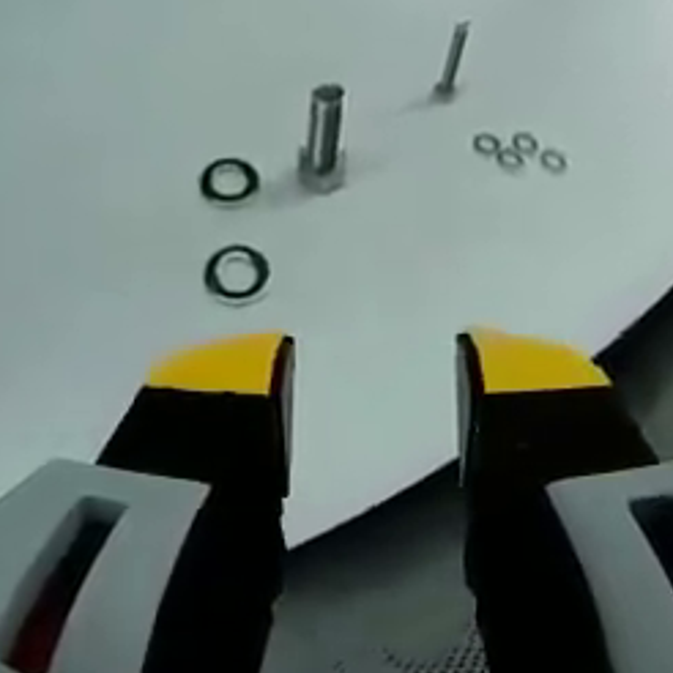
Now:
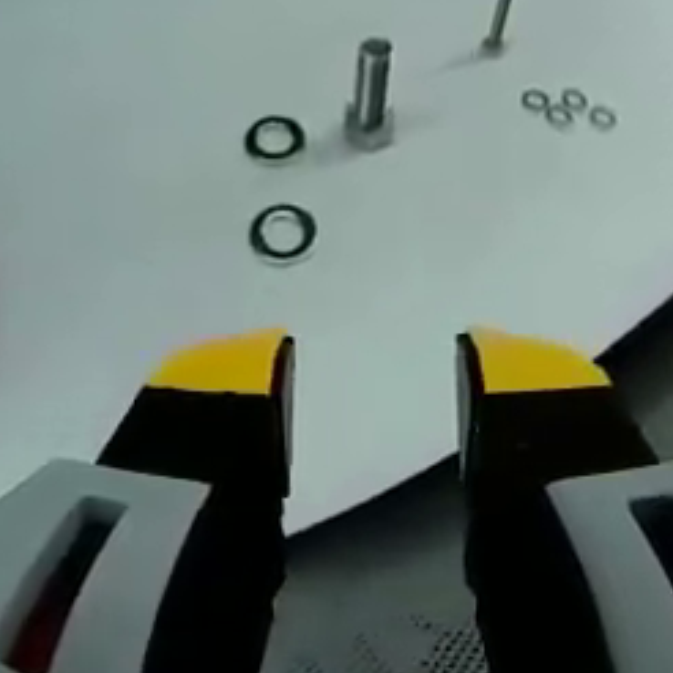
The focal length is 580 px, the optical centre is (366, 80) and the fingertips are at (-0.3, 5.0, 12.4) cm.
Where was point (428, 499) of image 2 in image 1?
[414, 516]
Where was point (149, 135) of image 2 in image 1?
[108, 172]
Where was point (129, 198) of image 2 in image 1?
[88, 234]
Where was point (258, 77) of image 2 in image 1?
[217, 116]
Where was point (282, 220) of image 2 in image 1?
[236, 261]
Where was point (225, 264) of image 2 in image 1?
[180, 302]
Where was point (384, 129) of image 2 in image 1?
[336, 173]
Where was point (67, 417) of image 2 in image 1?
[33, 446]
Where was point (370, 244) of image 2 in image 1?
[325, 284]
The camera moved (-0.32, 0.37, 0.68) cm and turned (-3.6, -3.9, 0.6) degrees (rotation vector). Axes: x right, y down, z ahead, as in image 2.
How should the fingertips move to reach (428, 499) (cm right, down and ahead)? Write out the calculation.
In image 1: (414, 516)
Lens distortion: too large to triangulate
Depth by eye: about 20.4 cm
Right of the camera: about 2.7 cm
Down from the camera: about 18.3 cm
Offset = (right, down, depth) - fingertips = (2.7, 18.3, 20.4) - (-0.3, 5.0, 12.4) = (3.0, 13.3, 8.0) cm
Between the fingers? no
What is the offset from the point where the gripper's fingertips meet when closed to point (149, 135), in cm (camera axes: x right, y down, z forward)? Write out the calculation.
In image 1: (108, 172)
Lens distortion: too large to triangulate
Depth by eye: about 33.3 cm
Right of the camera: about -13.2 cm
Down from the camera: about 3.3 cm
Offset = (right, down, depth) - fingertips = (-13.2, 3.3, 33.3) - (-0.3, 5.0, 12.4) = (-12.9, -1.7, 20.9) cm
Between the fingers? no
